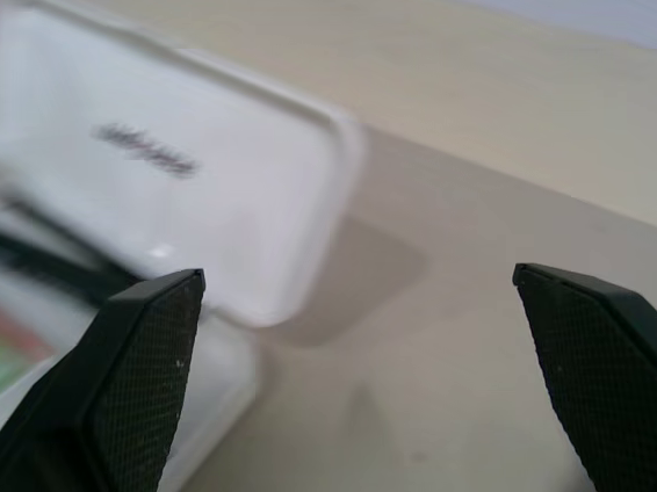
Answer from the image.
which one is more distant pixel 618,356 or pixel 4,301
(a) pixel 618,356
(b) pixel 4,301
=> b
Along the viewing direction, how far away is pixel 377,404?
(a) 28.4cm
(b) 43.7cm
(c) 18.5cm
(d) 12.0cm
=> c
Pixel 543,347 or pixel 152,478: which one is nearer the camera?
(a) pixel 543,347
(b) pixel 152,478
=> b
What depth would a depth sensor at the camera report for pixel 138,369?
(a) 6.7cm
(b) 2.8cm
(c) 10.3cm
(d) 4.4cm
=> a
In this image, is pixel 159,335 over 17cm away from the camera?
(a) Yes
(b) No
=> b
Not the pixel distance, the real one: how far is pixel 543,347 from pixel 159,335?
(a) 1.6cm
(b) 7.3cm
(c) 0.7cm
(d) 3.4cm
=> b
Please determine how far apart pixel 4,301 and pixel 152,478 are.
(a) 18.0cm
(b) 28.9cm
=> a
